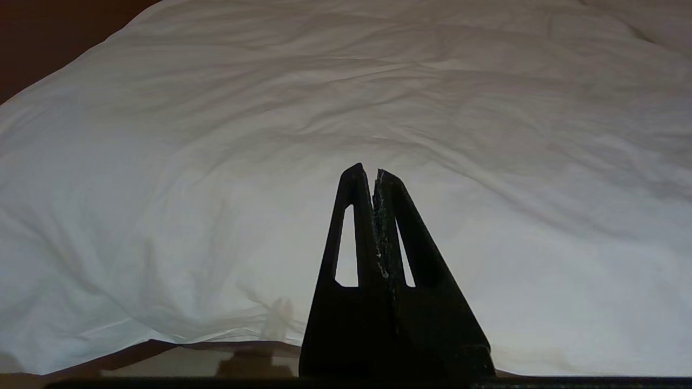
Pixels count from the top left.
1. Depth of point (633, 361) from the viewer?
406 millimeters
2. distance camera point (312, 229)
397 millimeters
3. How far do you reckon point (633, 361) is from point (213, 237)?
512 millimeters
